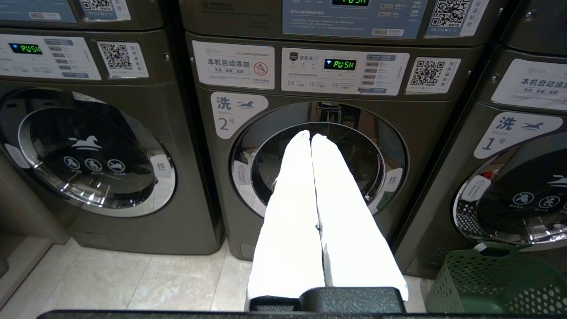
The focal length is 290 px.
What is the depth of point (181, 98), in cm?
79.5
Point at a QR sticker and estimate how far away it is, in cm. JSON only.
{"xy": [445, 16], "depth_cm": 57.8}
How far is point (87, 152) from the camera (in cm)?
92.6
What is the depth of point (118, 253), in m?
1.336
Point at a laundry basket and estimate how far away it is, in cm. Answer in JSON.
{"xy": [493, 280], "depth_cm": 112.9}
